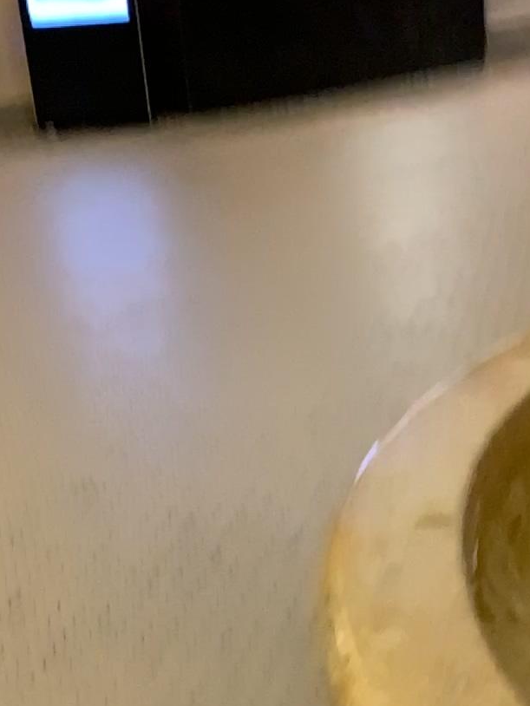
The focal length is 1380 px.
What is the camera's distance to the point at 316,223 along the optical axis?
16.6ft

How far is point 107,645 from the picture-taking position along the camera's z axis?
2.66 metres

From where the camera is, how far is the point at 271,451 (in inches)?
137

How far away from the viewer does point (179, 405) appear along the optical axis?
3.82 m

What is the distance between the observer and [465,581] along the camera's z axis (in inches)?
52.8

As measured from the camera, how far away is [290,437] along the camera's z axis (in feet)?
11.6

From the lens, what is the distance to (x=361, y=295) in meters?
4.43

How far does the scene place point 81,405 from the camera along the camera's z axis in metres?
3.89
